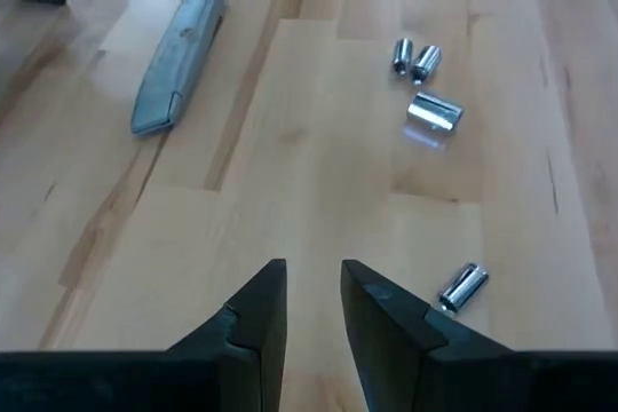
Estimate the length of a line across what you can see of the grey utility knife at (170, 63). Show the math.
Real size ≈ 3.0 cm
Endpoints: (153, 57), (199, 75)
Size in pixels = sqrt((199 - 153)^2 + (75 - 57)^2) = 49 px
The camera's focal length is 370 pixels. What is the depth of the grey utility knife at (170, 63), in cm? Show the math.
Distance from the camera = focal length * real size / size in pixels = 370 * 3.0 / 49 = 22.7 cm
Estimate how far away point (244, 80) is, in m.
0.24
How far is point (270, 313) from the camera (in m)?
0.07
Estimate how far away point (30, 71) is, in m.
0.27
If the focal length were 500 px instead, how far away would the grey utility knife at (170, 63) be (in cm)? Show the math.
Distance from the camera = focal length * real size / size in pixels = 500 * 3.0 / 49 = 30.6 cm
